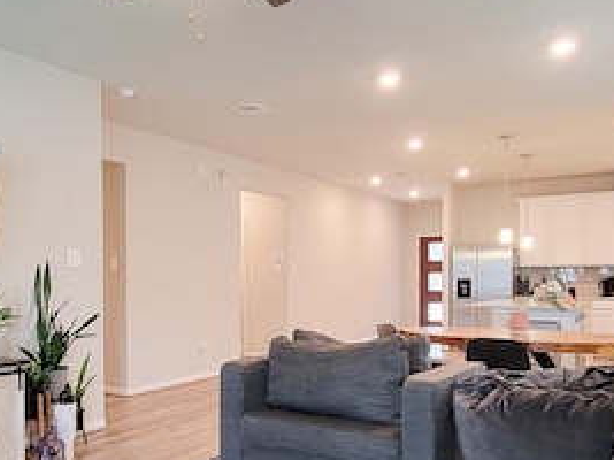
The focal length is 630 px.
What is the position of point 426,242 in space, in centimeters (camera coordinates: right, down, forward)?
(224, 33, 1258)

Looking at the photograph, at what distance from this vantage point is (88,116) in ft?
15.1

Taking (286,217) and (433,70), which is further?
(286,217)

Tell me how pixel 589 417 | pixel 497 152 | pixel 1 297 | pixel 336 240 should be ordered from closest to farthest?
pixel 589 417 < pixel 1 297 < pixel 497 152 < pixel 336 240

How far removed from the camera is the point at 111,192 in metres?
6.01

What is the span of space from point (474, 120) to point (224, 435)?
4025 mm

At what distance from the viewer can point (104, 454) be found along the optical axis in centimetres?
385

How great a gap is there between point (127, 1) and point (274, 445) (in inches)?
95.4

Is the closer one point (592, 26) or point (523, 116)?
point (592, 26)

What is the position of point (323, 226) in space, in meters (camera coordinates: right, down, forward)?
(0.19, 0.01, 9.63)

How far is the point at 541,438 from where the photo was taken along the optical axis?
2468 millimetres

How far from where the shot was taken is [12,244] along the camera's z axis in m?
3.98

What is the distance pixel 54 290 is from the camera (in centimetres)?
422

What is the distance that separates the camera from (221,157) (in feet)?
24.0

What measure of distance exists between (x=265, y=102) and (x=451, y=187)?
5.37 meters

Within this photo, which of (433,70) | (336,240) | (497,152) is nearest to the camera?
(433,70)

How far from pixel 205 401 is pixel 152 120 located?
2.61 meters

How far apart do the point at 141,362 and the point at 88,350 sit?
58.9 inches

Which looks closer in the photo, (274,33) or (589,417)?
(589,417)

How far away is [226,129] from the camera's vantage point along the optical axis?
20.6 feet

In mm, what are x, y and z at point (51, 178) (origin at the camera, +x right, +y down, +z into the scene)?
(-1772, -339, 4283)

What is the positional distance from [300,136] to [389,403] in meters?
4.06

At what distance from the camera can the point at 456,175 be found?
30.4 feet
